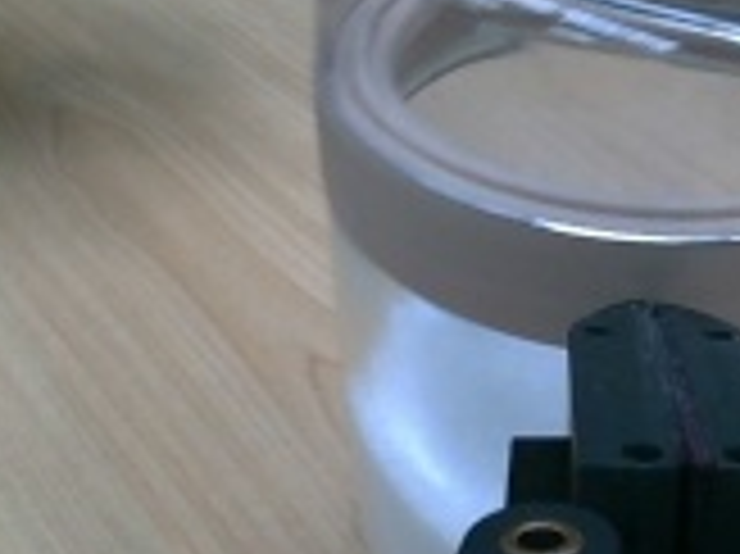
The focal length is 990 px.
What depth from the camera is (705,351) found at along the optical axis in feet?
0.305

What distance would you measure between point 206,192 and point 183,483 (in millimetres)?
95

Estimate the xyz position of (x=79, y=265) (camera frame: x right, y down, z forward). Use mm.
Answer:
(-65, -2, 246)

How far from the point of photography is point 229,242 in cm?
25.1

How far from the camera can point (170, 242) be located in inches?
9.93

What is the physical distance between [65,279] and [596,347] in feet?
0.564

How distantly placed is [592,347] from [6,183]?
21.1cm

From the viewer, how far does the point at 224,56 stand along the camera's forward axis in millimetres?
324

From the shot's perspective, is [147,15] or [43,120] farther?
[147,15]

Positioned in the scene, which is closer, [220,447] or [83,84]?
[220,447]

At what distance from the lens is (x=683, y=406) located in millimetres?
85

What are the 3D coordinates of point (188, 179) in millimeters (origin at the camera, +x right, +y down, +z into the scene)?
(-45, -25, 273)

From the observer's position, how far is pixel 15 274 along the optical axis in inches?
9.63

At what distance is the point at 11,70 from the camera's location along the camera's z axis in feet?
1.047

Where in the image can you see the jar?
[637, 242]

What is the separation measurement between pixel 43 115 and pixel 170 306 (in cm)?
9.4

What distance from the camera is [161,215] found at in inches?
10.24

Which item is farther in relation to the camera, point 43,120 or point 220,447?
point 43,120
